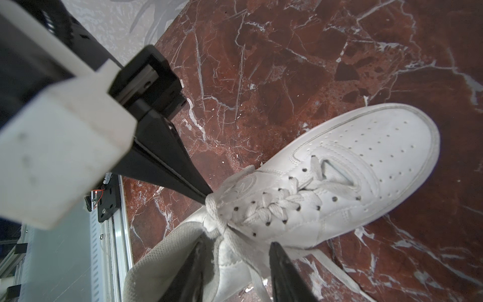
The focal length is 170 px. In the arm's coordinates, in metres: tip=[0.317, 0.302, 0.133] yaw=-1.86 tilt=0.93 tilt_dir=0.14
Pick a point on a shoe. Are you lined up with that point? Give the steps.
Shoe: at (349, 170)
Going straight down, the gripper lands at: (252, 243)
Error right in the image ≈ 0.067 m
Error up in the image ≈ 0.045 m
Image right, in the arm's axes = (cos(yaw), sin(yaw)) = (cos(-1.86), sin(-1.86)) = (-0.285, -0.958)
Image up, in the arm's axes = (-sin(yaw), cos(yaw)) = (0.958, -0.285)
Move = error right * image right + error up * image up = 0.067 * (-0.285, -0.958) + 0.045 * (0.958, -0.285) = (0.024, -0.077) m
Goal = tip + move = (0.317, 0.302) + (0.024, -0.077) = (0.341, 0.225) m
Length of the move = sqrt(0.024^2 + (-0.077)^2) = 0.081 m
Lined up (within 0.02 m)? 0.081 >= 0.02, so no
